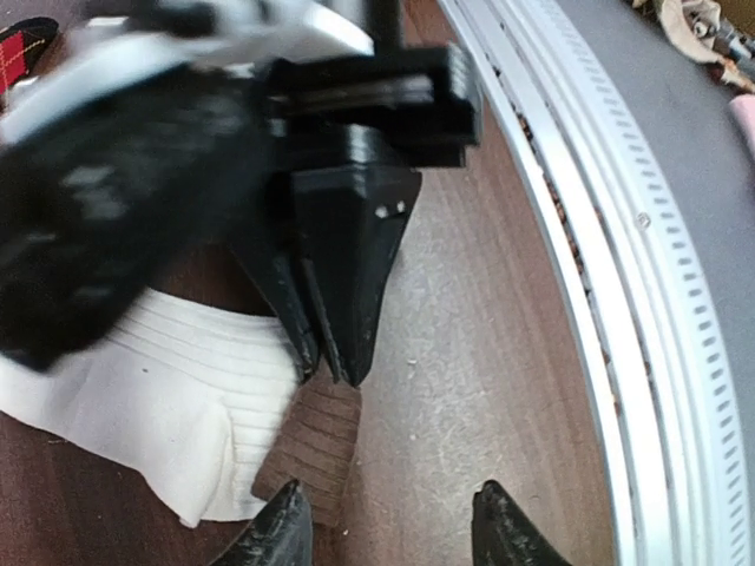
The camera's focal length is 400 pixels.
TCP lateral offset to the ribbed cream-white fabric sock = left 0.08 m
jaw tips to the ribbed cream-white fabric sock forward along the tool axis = 0.05 m
